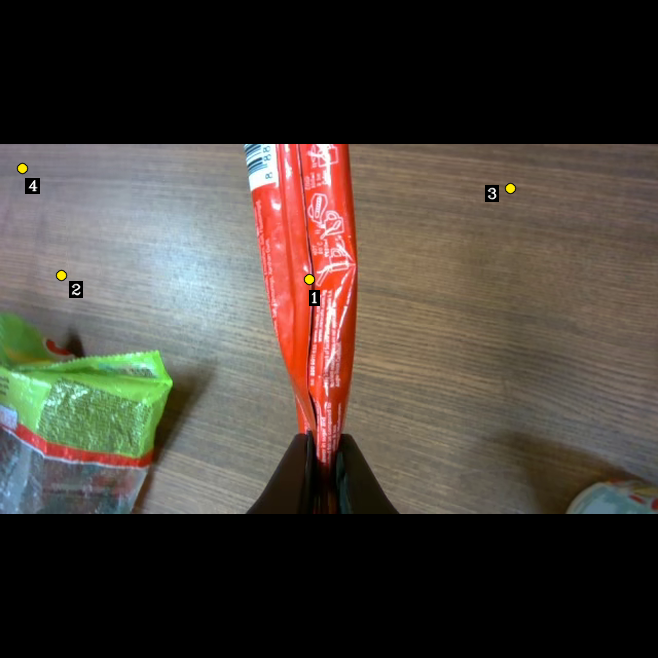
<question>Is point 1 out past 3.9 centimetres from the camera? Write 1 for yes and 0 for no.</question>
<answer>1</answer>
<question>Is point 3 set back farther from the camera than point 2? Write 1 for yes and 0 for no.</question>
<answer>0</answer>
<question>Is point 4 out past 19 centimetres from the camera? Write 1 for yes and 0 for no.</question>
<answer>1</answer>
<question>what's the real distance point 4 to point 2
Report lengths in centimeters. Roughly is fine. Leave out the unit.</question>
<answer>11</answer>
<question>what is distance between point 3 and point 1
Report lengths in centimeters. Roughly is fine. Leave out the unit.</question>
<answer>19</answer>
